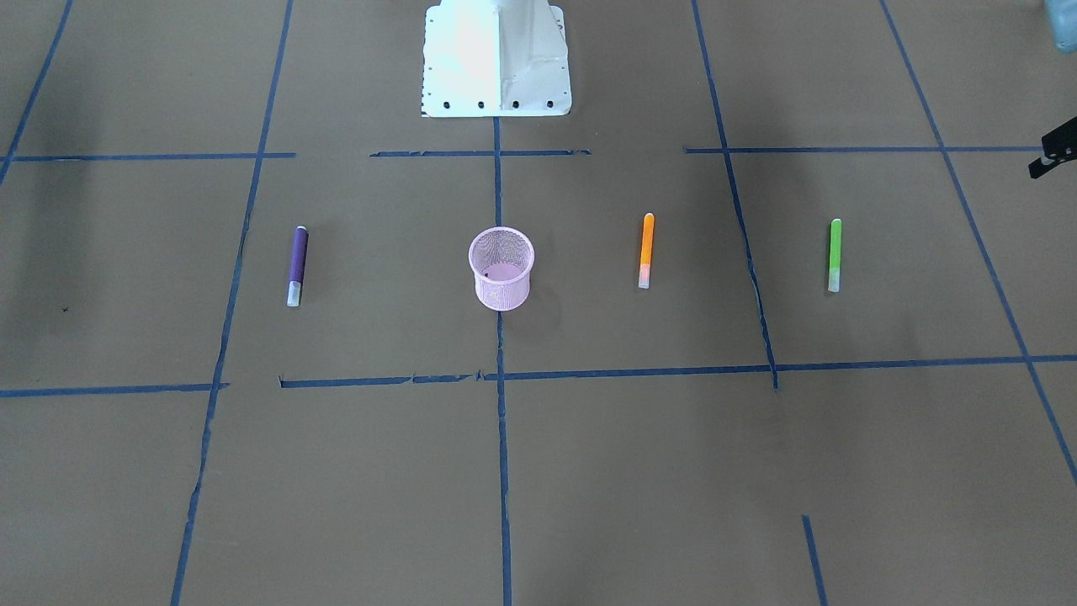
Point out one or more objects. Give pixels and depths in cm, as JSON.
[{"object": "orange highlighter pen", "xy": [647, 251], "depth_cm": 92.1}, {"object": "purple highlighter pen", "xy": [300, 241], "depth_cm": 90.1}]
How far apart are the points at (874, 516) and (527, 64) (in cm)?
90.0
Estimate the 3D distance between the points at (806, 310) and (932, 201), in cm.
33.7
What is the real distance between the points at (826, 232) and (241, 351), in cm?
93.1
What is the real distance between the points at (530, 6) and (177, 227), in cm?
66.6
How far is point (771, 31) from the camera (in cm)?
114.5
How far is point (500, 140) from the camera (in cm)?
100.9
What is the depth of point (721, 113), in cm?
105.9
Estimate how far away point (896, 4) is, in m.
1.196
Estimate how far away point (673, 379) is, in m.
0.845
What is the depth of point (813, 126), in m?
1.058
